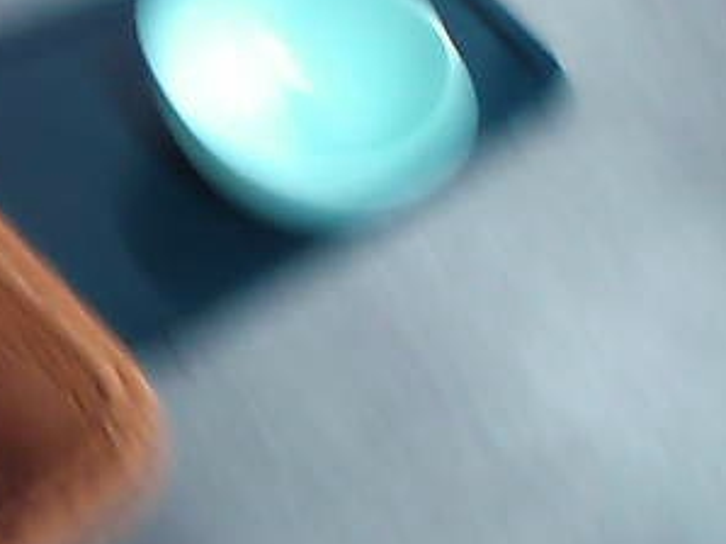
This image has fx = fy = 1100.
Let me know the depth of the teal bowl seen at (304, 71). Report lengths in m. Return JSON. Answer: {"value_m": 0.482}
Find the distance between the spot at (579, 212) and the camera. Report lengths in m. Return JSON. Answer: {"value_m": 0.494}
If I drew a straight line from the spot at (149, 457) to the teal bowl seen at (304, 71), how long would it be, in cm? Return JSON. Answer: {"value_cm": 21.4}
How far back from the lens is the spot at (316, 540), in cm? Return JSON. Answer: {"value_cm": 38.7}
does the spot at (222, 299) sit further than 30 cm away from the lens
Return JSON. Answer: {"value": true}
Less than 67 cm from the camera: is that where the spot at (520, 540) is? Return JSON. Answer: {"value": true}
